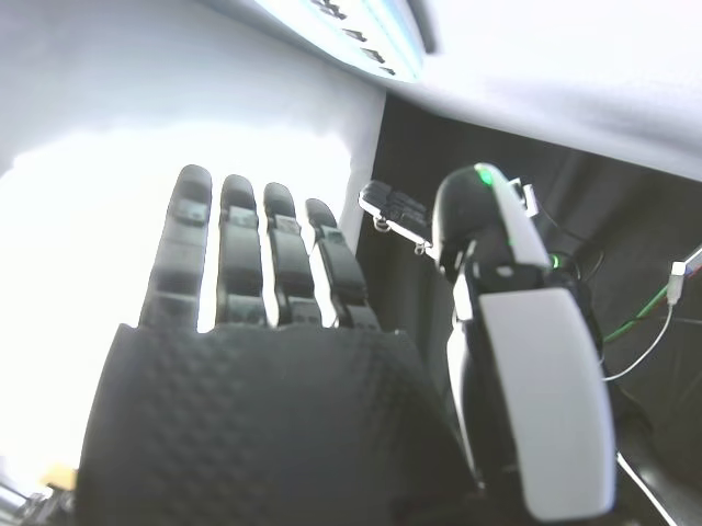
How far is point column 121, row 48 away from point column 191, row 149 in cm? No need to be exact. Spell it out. eleven centimetres
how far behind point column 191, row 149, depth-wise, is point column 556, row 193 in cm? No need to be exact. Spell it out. thirty-six centimetres
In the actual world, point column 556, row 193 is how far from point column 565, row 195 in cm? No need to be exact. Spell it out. two centimetres
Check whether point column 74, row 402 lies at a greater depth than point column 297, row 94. nope
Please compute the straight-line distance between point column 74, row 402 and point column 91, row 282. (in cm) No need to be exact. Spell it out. fourteen centimetres
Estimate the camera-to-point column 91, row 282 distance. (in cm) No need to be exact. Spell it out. thirty-seven centimetres
